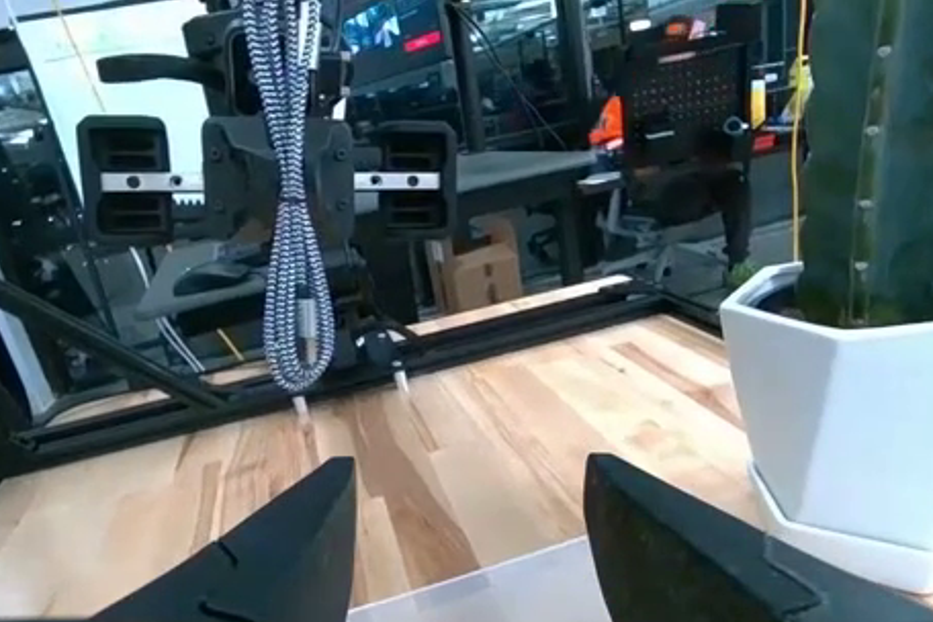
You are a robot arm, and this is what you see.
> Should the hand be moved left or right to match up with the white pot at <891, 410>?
right
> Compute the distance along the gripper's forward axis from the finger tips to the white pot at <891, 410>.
roughly 0.177 m
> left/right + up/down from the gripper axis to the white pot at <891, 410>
0.205 m to the right; 0.067 m down
